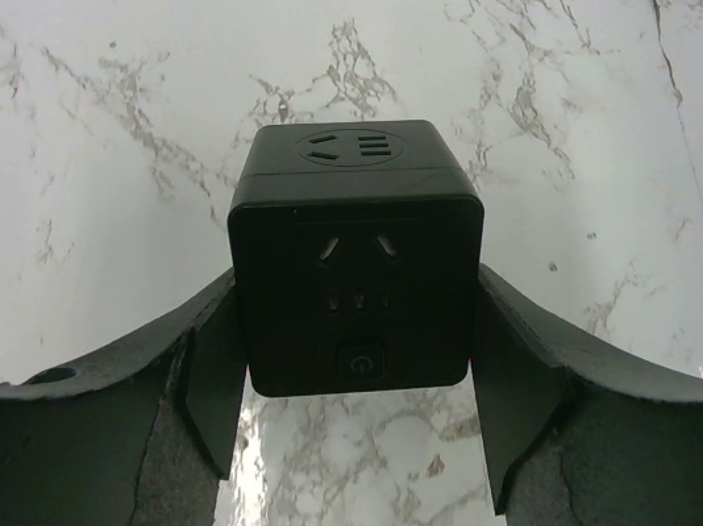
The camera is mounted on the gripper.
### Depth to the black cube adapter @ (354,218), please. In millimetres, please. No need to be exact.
about 116 millimeters

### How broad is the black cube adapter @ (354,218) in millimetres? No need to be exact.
about 57 millimeters

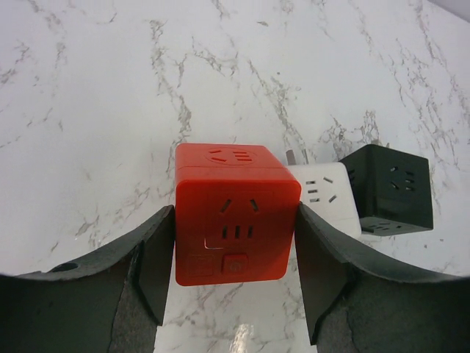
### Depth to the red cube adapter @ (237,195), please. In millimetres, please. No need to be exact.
about 128 millimeters

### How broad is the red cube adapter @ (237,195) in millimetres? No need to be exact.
about 56 millimeters

